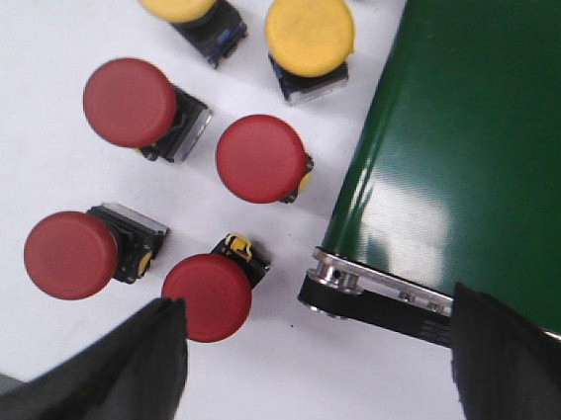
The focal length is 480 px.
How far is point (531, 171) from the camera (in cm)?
21.0
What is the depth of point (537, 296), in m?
0.212
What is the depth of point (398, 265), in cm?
21.0
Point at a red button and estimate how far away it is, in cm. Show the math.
Location: (131, 104)
Edges: (83, 102), (176, 102)
Apparent size = 176 - 83 = 93 px
Actual size ≈ 3.7 cm
Depth = focal length * actual size / apparent size = 480 * 3.7 / 93 = 19.1 cm
